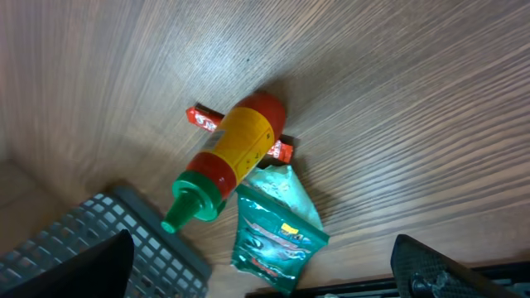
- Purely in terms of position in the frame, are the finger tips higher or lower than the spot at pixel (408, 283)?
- Higher
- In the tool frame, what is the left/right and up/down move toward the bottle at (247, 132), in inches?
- 0.6 inches left and 0.8 inches down
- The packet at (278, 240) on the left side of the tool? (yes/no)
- No
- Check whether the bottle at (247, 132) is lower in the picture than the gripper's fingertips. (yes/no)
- No
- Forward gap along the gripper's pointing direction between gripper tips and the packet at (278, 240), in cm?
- About 22.5 centimetres
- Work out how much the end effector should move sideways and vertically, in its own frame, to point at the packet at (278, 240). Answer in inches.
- 0.9 inches right and 8.3 inches down
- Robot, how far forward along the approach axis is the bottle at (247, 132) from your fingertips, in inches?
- About 6.4 inches
